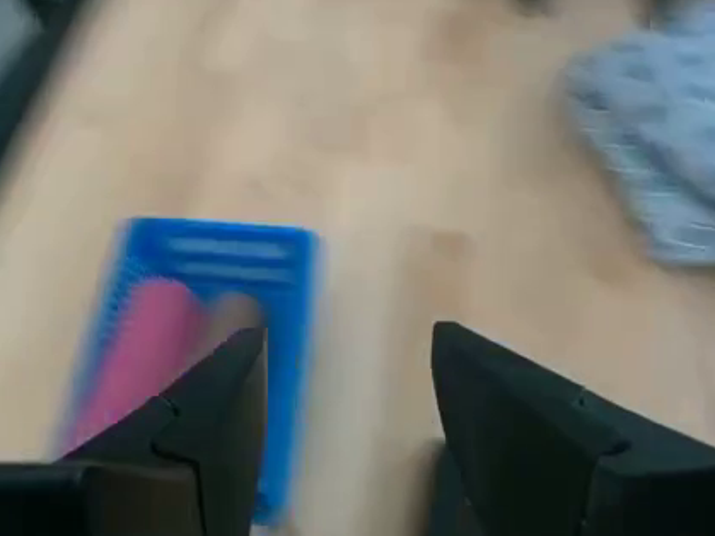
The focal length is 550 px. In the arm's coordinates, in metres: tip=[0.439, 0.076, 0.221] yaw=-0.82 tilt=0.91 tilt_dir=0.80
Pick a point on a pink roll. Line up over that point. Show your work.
Pink roll: pixel (161, 323)
Spot straight below the gripper: (350, 496)
Error right in the picture: about -0.096 m
Error up in the picture: about 0.077 m
Picture right, in the arm's axes = (cos(yaw), sin(yaw)) = (cos(-0.82), sin(-0.82)) = (0.682, -0.731)
Picture up, in the arm's axes = (-sin(yaw), cos(yaw)) = (0.731, 0.682)
Move = error right * picture right + error up * picture up = -0.096 * (0.682, -0.731) + 0.077 * (0.731, 0.682) = (-0.009, 0.123) m
New position = tip + move = (0.439, 0.076) + (-0.009, 0.123) = (0.430, 0.199) m
Length of the move = sqrt((-0.009)^2 + 0.123^2) = 0.123 m
Lined up before the move (within 0.02 m)? 0.123 >= 0.02, so no
